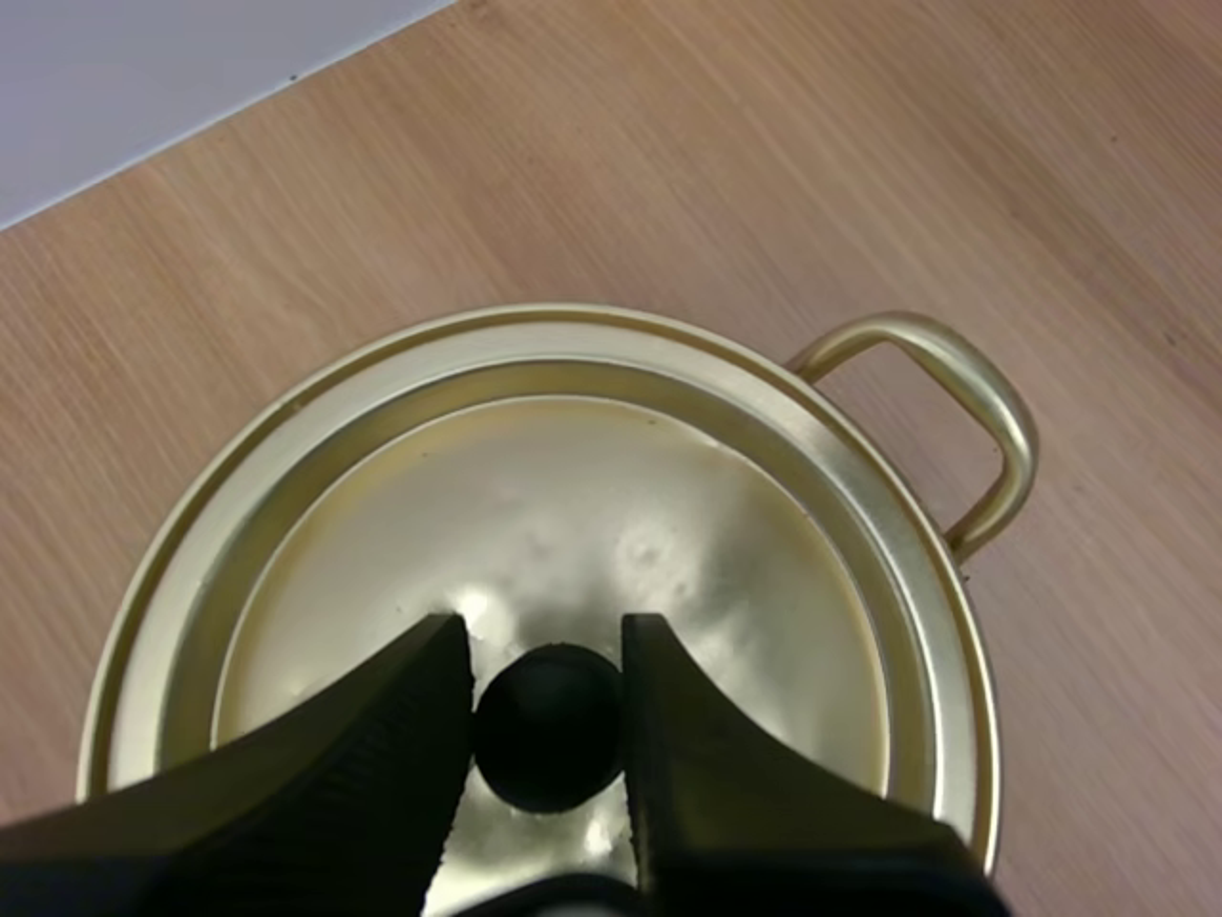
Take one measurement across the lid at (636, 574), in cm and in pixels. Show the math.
Actual size ≈ 16.4 cm
Opposite edges: (159, 538), (965, 599)
Size in pixels = √((965 - 159)² + (599 - 538)²) = 808 px
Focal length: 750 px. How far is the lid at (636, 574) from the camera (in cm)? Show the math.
Depth = focal length · actual size / size in pixels = 750 · 16.4 / 808 = 15.2 cm
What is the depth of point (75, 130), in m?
0.25
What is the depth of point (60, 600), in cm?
21.3
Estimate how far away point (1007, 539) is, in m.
0.23
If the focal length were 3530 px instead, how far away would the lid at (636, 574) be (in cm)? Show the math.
Depth = focal length · actual size / size in pixels = 3530 · 16.4 / 808 = 71.6 cm
